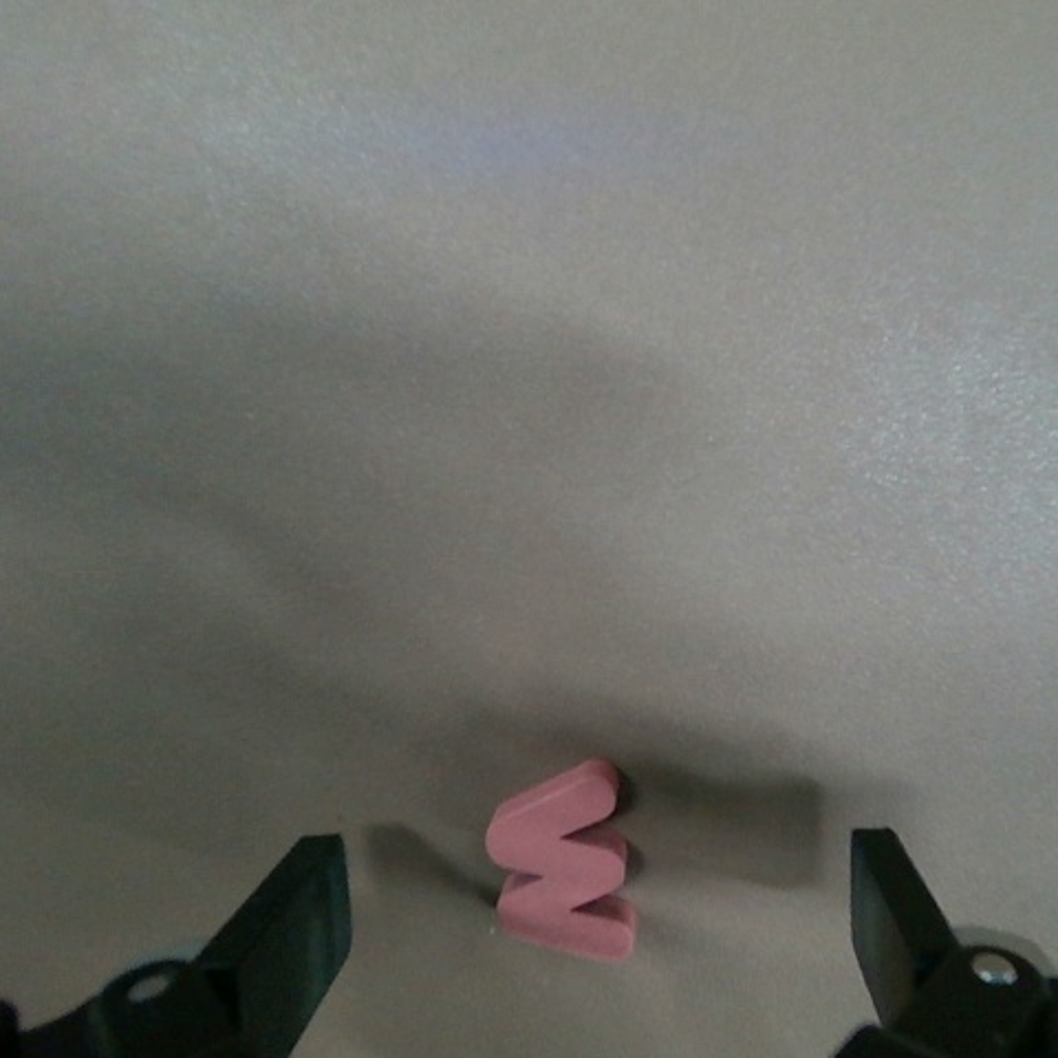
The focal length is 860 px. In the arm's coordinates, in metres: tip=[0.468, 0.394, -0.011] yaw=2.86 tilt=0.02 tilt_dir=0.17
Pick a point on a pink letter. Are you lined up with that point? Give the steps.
Pink letter: at (560, 856)
Where the gripper would land: (601, 842)
Gap right in the picture: about -0.006 m
Gap up in the picture: about 0.004 m
Picture right, in the arm's axes = (cos(yaw), sin(yaw)) = (cos(2.86), sin(2.86)) = (-0.961, 0.278)
Picture up, in the arm's axes = (-sin(yaw), cos(yaw)) = (-0.278, -0.961)
Move = gap right * picture right + gap up * picture up = -0.006 * (-0.961, 0.278) + 0.004 * (-0.278, -0.961) = (0.005, -0.006) m
Target = tip + move = (0.468, 0.394) + (0.005, -0.006) = (0.473, 0.388) m
Length of the move = sqrt(0.005^2 + (-0.006)^2) = 0.008 m
Lined up (within 0.02 m)? 0.008 < 0.02, so yes
